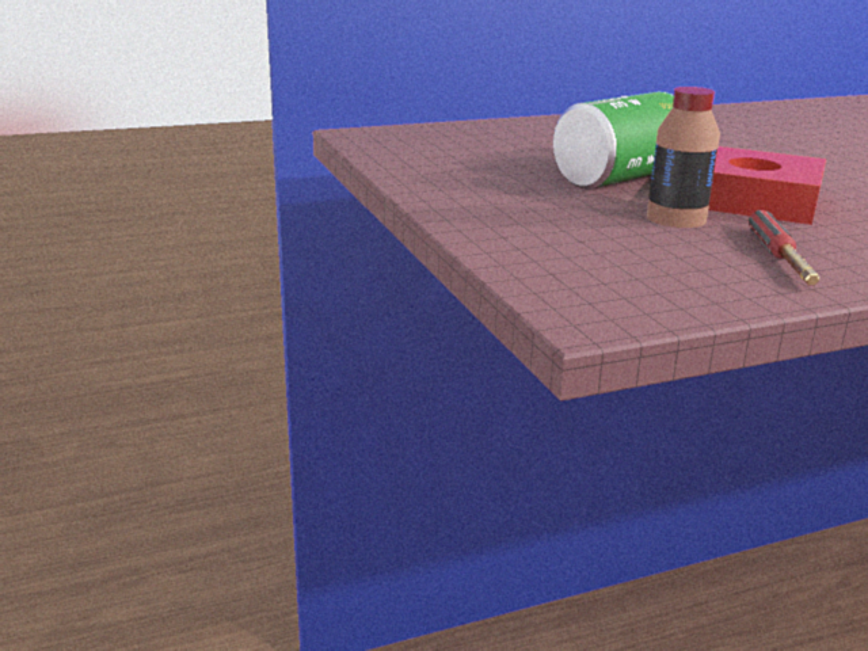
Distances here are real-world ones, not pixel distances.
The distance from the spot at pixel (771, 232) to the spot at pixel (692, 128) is 3.9 in.
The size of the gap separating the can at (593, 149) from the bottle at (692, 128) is 1.7 in.
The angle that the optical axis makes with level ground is 25°.
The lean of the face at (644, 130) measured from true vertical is 25°.
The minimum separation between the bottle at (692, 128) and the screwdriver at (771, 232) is 1.3 in.
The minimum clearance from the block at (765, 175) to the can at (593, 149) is 0.7 in.
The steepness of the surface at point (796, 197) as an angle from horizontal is 90°.
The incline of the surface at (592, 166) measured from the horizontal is 90°.
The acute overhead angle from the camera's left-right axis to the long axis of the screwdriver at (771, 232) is 88°.
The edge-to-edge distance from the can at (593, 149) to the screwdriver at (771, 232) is 4.8 in.
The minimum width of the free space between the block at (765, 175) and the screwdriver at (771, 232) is 1.3 in.
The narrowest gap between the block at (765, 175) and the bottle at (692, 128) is 0.4 in.
